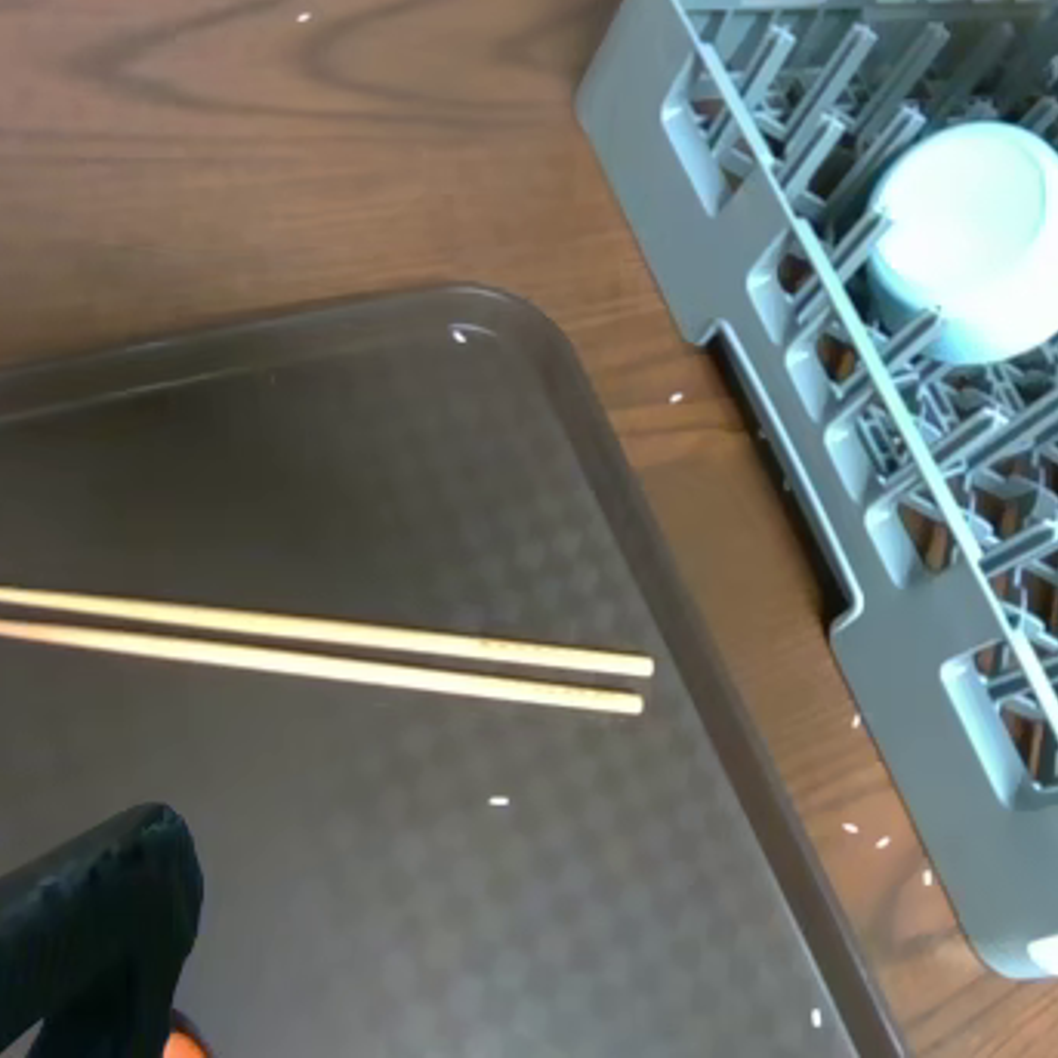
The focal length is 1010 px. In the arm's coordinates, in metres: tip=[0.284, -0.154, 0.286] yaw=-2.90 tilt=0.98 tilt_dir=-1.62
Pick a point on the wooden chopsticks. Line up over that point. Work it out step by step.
Wooden chopsticks: at (362, 673)
Spot straight below the gripper: (335, 959)
Gap right in the picture ≈ -0.005 m (measured parallel to the ground, though from here the point appears right of the landing spot)
Gap up in the picture ≈ 0.098 m
Picture right, in the arm's axes = (cos(yaw), sin(yaw)) = (cos(-2.90), sin(-2.90)) = (-0.971, -0.239)
Picture up, in the arm's axes = (-sin(yaw), cos(yaw)) = (0.239, -0.971)
Move = gap right × picture right + gap up × picture up = -0.005 × (-0.971, -0.239) + 0.098 × (0.239, -0.971) = (0.028, -0.094) m
Target = tip + move = (0.284, -0.154) + (0.028, -0.094) = (0.312, -0.248) m
Length of the move = √(0.028² + (-0.094)²) = 0.098 m
Already lined up (within 0.02 m)? 0.098 ≥ 0.02, so no
